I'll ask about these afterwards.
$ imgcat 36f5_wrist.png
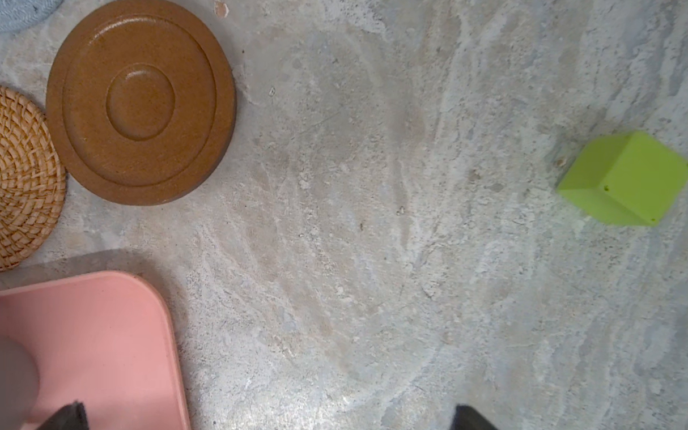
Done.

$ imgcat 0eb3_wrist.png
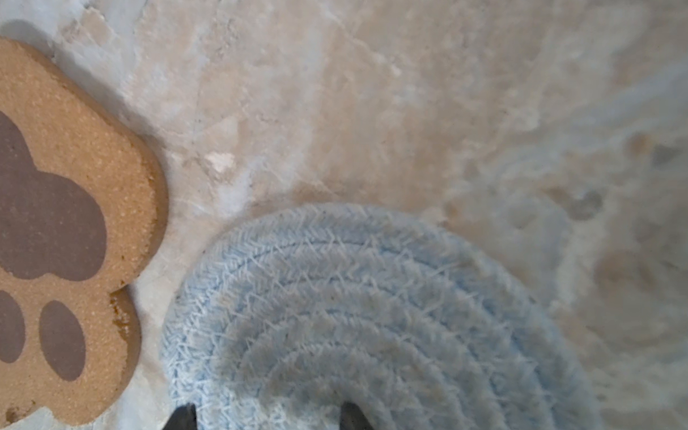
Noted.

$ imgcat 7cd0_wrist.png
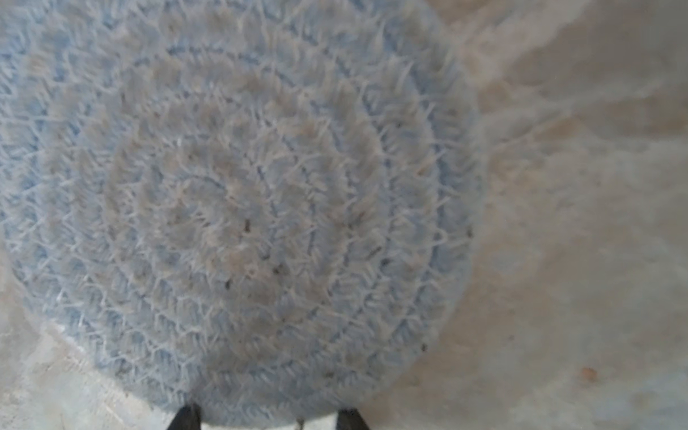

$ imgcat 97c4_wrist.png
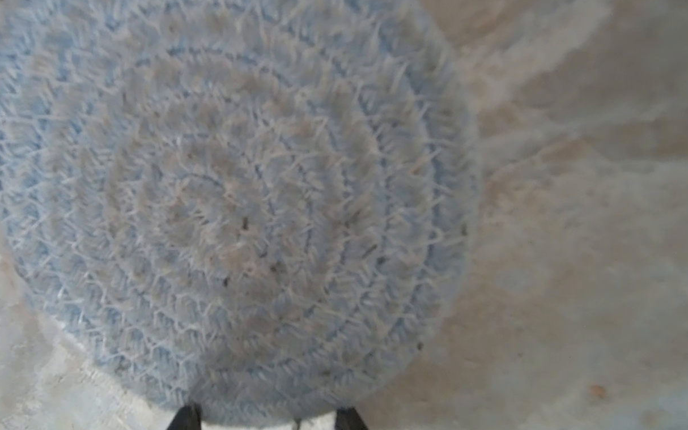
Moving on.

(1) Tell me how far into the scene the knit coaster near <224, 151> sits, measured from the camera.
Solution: Maybe 7.9 cm.
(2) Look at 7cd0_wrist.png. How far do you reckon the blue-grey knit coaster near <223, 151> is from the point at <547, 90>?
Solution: My estimate is 6.4 cm.
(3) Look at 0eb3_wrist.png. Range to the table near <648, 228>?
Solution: Looks like 9.6 cm.
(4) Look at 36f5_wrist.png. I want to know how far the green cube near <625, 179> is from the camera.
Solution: Maybe 20.1 cm.
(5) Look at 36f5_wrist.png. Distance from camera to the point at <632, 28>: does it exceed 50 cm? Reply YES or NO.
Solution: NO.
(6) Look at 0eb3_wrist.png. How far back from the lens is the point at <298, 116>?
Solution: Its depth is about 10.2 cm.
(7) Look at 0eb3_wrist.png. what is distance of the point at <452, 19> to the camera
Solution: Roughly 9.5 cm from the viewpoint.
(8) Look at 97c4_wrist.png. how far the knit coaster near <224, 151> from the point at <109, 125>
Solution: I'd say 2.8 cm.
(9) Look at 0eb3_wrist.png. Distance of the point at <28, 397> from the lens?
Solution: Close to 12.0 cm.
